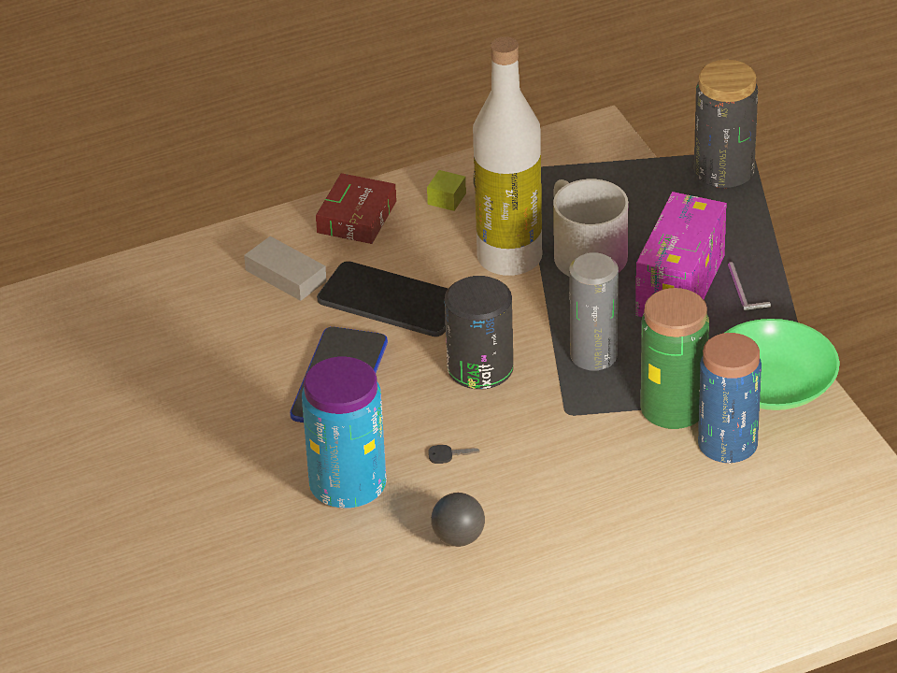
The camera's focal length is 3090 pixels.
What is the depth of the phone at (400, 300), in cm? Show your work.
Actual size: about 14.6 cm
Edge pixels: (328, 280), (444, 313)
Apparent size = sqrt((444 - 328)^2 + (313 - 280)^2) = 121 px
Distance from the camera = focal length * actual size / apparent size = 3090 * 14.6 / 121 = 372.8 cm
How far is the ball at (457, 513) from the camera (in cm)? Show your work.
Actual size: about 5.5 cm
Edge pixels: (457, 493), (457, 546)
Apparent size = 546 - 493 = 53 px
Distance from the camera = focal length * actual size / apparent size = 3090 * 5.5 / 53 = 320.7 cm
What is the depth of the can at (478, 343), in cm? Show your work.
Actual size: about 12.6 cm
Edge pixels: (477, 276), (480, 389)
Apparent size = sqrt((480 - 477)^2 + (389 - 276)^2) = 113 px
Distance from the camera = focal length * actual size / apparent size = 3090 * 12.6 / 113 = 344.5 cm
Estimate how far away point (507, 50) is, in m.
3.390
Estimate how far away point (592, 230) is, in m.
3.508
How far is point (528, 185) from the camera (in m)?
3.492
